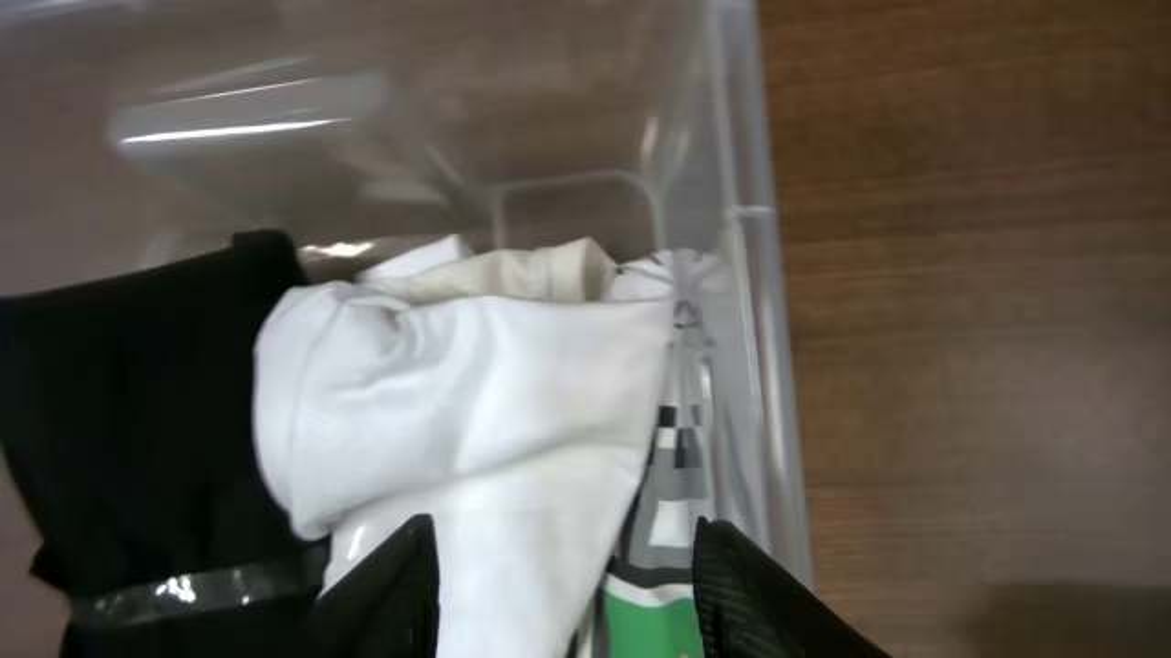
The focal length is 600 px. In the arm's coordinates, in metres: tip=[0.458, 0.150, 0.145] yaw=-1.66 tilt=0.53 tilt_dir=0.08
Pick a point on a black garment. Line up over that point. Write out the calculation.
Black garment: at (128, 346)
Going straight down, the gripper lands at: (610, 465)
Gap right in the picture: about -0.155 m
Gap up in the picture: about 0.036 m
Picture right, in the arm's axes = (cos(yaw), sin(yaw)) = (cos(-1.66), sin(-1.66)) = (-0.089, -0.996)
Picture up, in the arm's axes = (-sin(yaw), cos(yaw)) = (0.996, -0.089)
Move = gap right * picture right + gap up * picture up = -0.155 * (-0.089, -0.996) + 0.036 * (0.996, -0.089) = (0.050, 0.151) m
Target = tip + move = (0.458, 0.150) + (0.050, 0.151) = (0.508, 0.301) m
Length of the move = sqrt(0.050^2 + 0.151^2) = 0.159 m
Lined up before moving (within 0.02 m)? 0.159 >= 0.02, so no
